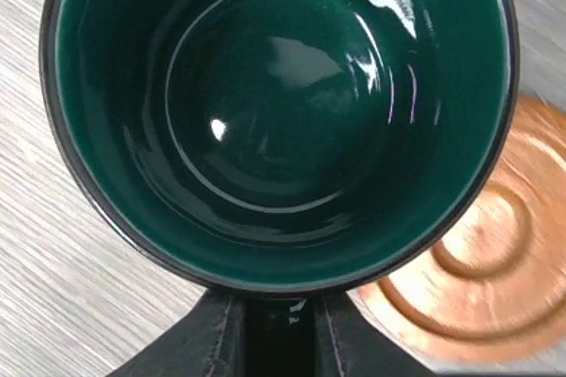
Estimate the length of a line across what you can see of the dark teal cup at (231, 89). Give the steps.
Physical size ~ 8.6 cm
Edge pixels: (45, 89), (515, 89)
Size in pixels = 515 - 45 = 470 px
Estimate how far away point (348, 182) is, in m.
0.143
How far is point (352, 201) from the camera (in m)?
0.137
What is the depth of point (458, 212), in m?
0.109
